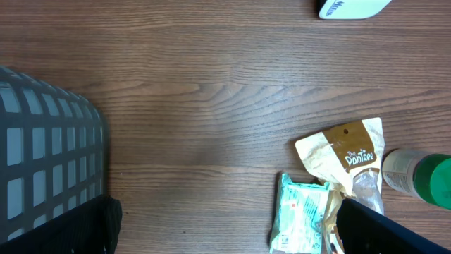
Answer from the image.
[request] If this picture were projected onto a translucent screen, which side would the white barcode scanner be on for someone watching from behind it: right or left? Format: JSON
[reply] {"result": "left"}
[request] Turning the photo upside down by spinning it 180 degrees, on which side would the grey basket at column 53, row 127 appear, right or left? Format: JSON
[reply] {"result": "right"}
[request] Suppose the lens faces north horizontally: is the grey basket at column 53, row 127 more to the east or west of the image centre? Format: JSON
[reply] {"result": "west"}
